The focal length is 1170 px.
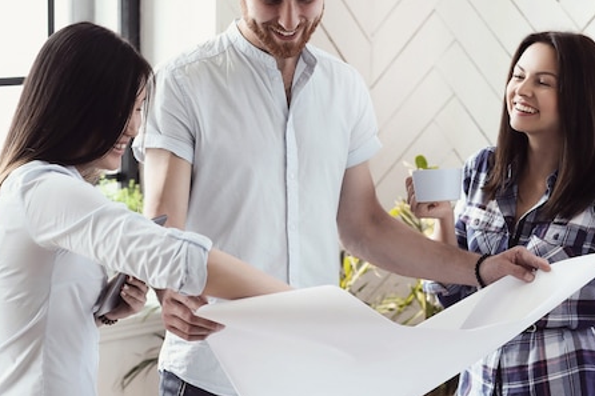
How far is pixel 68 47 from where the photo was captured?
5.82 ft

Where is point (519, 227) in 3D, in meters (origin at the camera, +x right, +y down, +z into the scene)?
(0.45, 0.06, 2.37)

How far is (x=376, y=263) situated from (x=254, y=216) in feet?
1.22

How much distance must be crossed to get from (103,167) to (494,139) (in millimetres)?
1868

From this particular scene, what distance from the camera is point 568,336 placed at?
2299mm

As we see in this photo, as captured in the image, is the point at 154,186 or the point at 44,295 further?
the point at 154,186

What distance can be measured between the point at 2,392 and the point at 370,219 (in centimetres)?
91

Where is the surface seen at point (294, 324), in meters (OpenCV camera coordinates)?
(-0.01, 0.19, 1.80)

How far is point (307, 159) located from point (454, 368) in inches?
19.4

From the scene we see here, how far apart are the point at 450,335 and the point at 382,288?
1.83 meters

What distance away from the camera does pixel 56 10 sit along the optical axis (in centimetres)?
348

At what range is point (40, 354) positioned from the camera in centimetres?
172

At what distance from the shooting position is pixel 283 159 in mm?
2214

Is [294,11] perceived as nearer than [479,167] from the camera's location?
Yes

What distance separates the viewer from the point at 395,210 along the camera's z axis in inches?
135

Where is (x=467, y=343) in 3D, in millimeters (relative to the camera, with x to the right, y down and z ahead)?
(284, 243, 1971)

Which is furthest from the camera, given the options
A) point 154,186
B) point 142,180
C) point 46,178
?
point 142,180

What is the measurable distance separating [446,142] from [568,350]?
4.57 feet

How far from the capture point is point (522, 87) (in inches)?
93.2

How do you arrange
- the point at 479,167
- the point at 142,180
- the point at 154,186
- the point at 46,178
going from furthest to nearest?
1. the point at 142,180
2. the point at 479,167
3. the point at 154,186
4. the point at 46,178

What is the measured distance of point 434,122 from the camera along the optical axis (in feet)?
11.9

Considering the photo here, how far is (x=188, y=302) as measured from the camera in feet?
5.99
